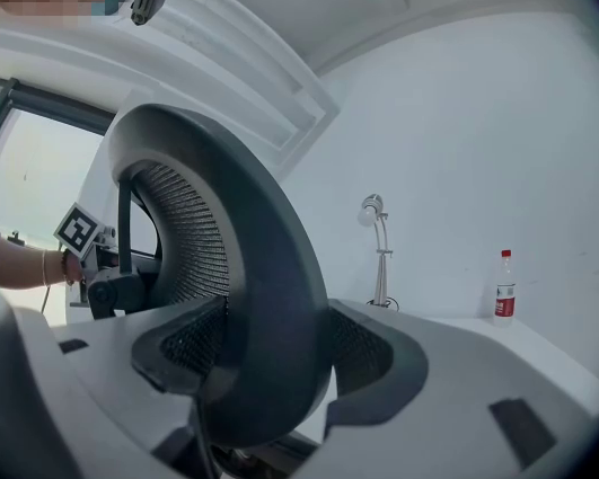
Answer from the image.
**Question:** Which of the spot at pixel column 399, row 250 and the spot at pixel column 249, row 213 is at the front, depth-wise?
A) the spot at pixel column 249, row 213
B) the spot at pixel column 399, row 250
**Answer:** A

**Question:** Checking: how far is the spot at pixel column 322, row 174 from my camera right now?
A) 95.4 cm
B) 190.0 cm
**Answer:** A

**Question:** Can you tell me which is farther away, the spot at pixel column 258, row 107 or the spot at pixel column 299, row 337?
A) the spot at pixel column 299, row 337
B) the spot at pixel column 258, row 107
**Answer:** B

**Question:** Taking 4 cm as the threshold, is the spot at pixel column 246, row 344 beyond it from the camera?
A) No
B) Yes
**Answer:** B

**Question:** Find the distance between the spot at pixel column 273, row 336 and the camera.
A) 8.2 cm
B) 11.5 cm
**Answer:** A

